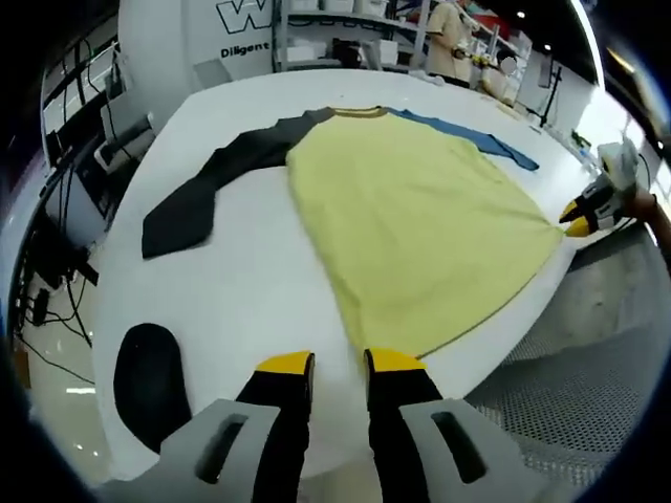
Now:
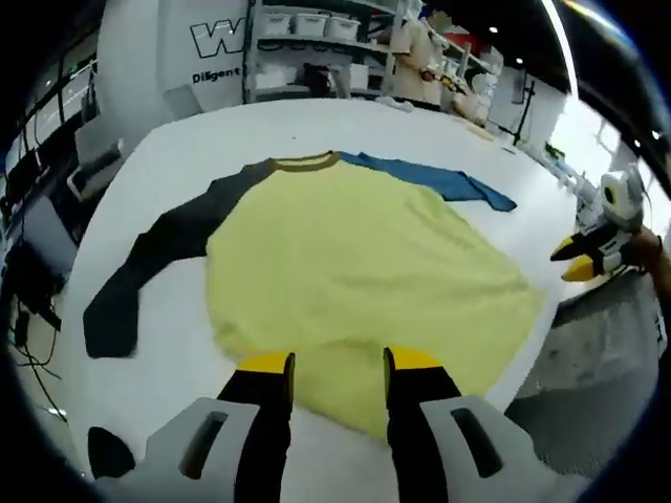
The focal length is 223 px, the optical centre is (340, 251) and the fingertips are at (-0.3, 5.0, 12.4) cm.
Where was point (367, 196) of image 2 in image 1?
[416, 138]
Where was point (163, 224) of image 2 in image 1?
[241, 141]
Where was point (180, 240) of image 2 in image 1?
[258, 155]
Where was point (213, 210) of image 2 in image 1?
[285, 136]
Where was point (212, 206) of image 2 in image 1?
[283, 135]
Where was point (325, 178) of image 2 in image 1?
[377, 125]
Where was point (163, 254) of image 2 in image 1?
[240, 165]
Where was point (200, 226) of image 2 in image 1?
[276, 146]
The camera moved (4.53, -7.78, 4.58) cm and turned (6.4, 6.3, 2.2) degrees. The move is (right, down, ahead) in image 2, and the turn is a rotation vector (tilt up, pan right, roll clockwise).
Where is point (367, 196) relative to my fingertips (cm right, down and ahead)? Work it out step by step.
Match in image 1: (416, 138)
Lens distortion: too large to triangulate
Estimated depth ≈ 31.4 cm
Right of the camera ≈ 3.9 cm
Down from the camera ≈ -7.9 cm
Offset = (right, down, depth) - fingertips = (3.9, -7.9, 31.4) - (-0.3, 5.0, 12.4) = (4.2, -12.9, 19.0) cm
Between the fingers? no
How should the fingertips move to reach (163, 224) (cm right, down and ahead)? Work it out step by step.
Match in image 1: (241, 141)
Lens distortion: too large to triangulate
Estimated depth ≈ 19.5 cm
Right of the camera ≈ -20.4 cm
Down from the camera ≈ -3.0 cm
Offset = (right, down, depth) - fingertips = (-20.4, -3.0, 19.5) - (-0.3, 5.0, 12.4) = (-20.1, -8.0, 7.1) cm
Between the fingers? no
